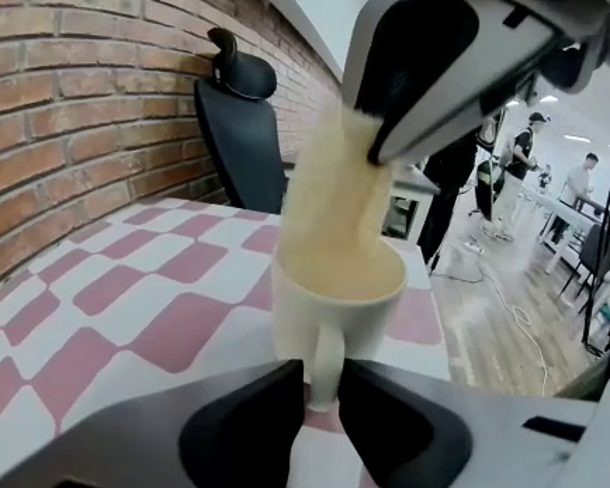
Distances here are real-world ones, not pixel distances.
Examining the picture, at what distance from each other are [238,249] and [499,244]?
3545 millimetres

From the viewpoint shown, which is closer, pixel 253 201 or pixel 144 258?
pixel 144 258

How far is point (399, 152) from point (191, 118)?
0.662 metres

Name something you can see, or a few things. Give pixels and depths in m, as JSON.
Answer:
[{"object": "sponge", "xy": [336, 197], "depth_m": 0.108}]

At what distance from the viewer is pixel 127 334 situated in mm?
160

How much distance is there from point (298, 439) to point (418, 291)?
20.9cm

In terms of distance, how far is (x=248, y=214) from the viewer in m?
0.408

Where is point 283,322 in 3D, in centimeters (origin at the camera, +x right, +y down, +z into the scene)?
(-1.4, 5.0, 13.0)

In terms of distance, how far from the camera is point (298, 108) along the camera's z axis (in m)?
1.254

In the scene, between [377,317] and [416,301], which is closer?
[377,317]

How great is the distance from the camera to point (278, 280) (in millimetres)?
127

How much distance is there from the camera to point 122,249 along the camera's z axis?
277 mm

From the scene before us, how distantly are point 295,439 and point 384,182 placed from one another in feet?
0.545

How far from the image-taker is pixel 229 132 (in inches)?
18.80

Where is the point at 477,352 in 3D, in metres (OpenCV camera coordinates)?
(1.022, 0.640, 0.951)

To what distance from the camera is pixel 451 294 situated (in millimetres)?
1403

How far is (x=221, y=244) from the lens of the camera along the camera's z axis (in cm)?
30.9
